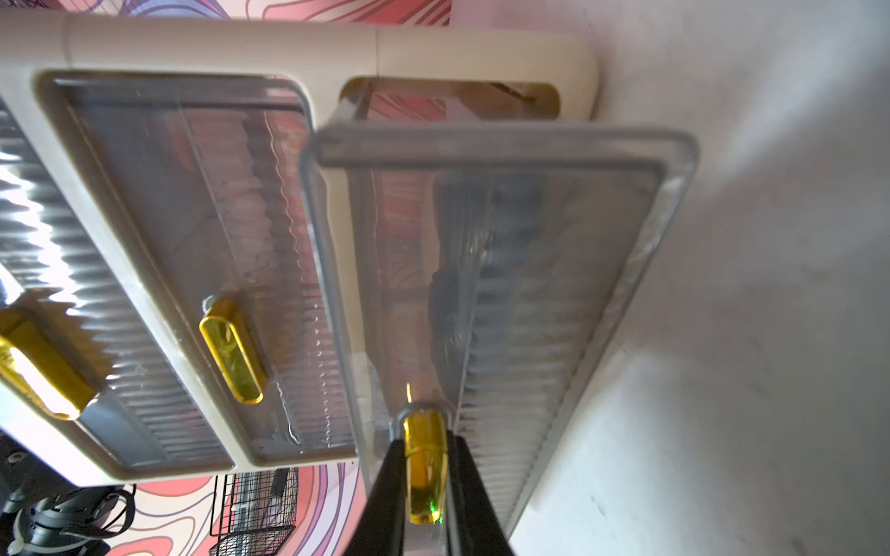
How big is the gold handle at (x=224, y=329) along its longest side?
approximately 0.046 meters
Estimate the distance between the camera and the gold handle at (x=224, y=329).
approximately 0.118 meters
